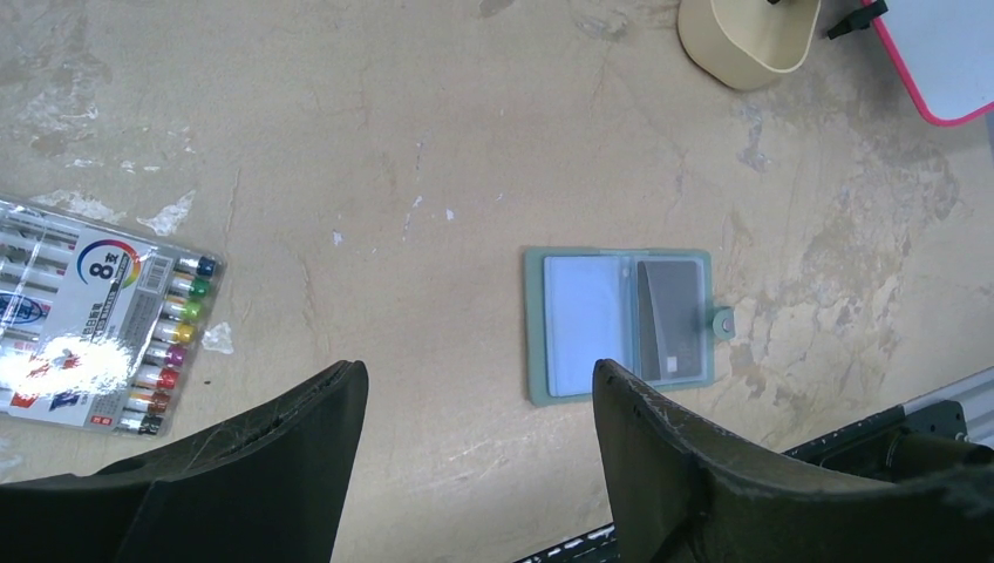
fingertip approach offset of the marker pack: 3.2 inches.
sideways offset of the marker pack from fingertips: Left 7.4 inches.
